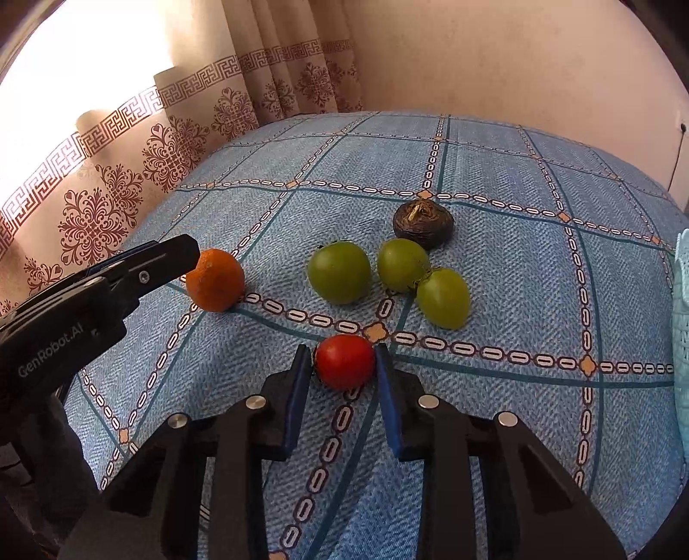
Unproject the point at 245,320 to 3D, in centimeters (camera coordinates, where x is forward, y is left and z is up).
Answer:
(15.2, 5.8, -2.2)

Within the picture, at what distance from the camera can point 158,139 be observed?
0.30 meters

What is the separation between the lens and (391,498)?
0.08 metres

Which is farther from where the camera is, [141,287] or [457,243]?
[457,243]

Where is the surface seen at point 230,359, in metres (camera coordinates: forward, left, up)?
(0.138, 0.064, -0.043)

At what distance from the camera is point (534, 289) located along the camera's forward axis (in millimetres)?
130

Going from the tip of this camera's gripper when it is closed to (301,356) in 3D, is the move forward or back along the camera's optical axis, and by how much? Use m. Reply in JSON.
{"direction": "back", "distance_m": 0.021}

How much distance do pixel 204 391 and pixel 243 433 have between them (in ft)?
0.28

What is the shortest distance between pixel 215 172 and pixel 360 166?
0.681ft

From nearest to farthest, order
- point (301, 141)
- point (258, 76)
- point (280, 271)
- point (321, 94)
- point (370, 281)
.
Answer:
point (370, 281)
point (280, 271)
point (301, 141)
point (258, 76)
point (321, 94)

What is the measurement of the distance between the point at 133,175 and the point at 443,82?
3.316 feet

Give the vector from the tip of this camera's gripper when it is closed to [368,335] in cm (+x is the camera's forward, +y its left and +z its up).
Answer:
(0.7, -1.3, 1.0)

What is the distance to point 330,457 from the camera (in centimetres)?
9.9

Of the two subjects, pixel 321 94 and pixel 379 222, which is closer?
pixel 379 222

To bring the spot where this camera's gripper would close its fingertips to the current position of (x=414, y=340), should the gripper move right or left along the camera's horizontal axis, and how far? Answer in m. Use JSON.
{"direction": "right", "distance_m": 0.036}

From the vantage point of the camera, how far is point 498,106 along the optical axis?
0.69 m

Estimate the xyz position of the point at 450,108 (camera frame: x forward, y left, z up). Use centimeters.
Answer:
(79.2, -41.7, 67.4)

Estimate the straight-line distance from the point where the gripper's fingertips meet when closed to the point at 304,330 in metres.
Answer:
0.03

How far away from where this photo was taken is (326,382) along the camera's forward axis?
11.3 centimetres

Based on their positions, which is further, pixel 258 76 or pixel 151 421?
pixel 258 76

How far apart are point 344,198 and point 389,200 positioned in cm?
3.7

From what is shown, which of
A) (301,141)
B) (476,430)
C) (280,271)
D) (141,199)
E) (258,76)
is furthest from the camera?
(258,76)

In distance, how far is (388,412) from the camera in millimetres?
81

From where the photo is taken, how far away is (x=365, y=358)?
111 millimetres

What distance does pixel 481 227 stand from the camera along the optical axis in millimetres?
169

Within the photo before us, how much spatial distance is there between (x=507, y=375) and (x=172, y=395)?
18.5cm

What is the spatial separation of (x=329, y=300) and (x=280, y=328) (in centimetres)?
3.3
